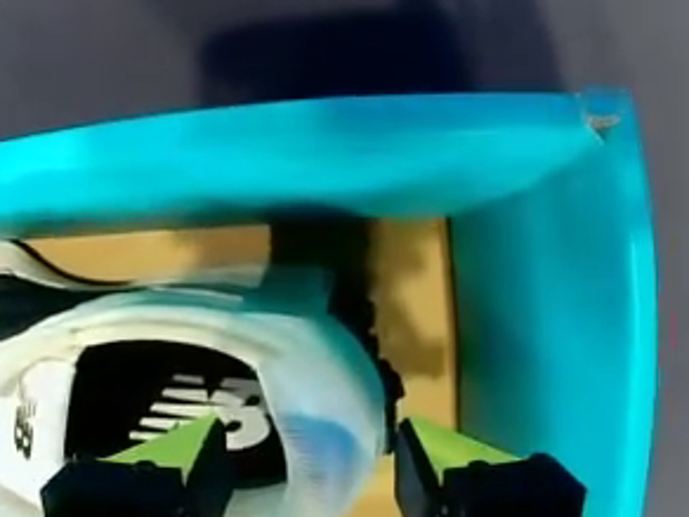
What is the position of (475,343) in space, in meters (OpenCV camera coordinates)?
(0.054, 0.035, 0.200)

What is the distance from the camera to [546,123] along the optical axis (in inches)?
3.45

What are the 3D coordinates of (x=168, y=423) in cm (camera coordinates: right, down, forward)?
(-6.6, 6.4, 17.6)

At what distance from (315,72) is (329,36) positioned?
20 mm

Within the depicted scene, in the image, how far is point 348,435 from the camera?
11.6cm

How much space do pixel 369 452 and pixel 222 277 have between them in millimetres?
118

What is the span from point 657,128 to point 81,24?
1.049 ft

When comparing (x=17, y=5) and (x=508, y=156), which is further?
(x=17, y=5)

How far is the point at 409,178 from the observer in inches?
5.02

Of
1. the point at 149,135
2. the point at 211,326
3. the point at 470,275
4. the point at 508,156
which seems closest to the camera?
the point at 149,135

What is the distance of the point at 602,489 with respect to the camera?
10.1cm

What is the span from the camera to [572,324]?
0.381 ft

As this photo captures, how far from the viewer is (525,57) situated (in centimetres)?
22.9

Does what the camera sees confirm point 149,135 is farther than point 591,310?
No

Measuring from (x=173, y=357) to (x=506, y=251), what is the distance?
0.126 meters

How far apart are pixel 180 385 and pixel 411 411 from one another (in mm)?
108

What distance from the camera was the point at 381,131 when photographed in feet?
0.285

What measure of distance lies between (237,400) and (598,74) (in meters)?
0.239

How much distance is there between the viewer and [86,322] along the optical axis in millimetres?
130

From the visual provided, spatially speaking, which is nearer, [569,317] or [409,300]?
[569,317]

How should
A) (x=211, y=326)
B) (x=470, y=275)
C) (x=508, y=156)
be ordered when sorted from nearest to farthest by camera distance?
(x=508, y=156)
(x=211, y=326)
(x=470, y=275)

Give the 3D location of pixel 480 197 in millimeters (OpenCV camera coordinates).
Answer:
(46, -20, 164)

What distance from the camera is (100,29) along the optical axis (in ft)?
0.706
